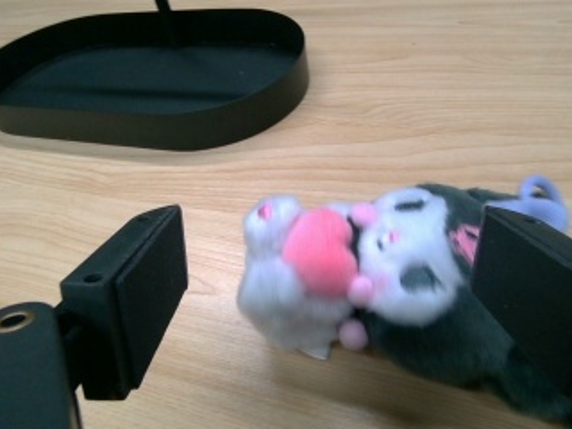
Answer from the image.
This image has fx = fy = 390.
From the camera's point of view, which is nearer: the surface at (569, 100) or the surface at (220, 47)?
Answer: The surface at (569, 100).
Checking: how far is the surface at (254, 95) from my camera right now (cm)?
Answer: 24.3 cm.
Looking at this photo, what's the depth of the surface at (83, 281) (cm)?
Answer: 6.7 cm.
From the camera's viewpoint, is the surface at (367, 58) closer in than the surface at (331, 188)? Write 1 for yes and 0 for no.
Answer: 0
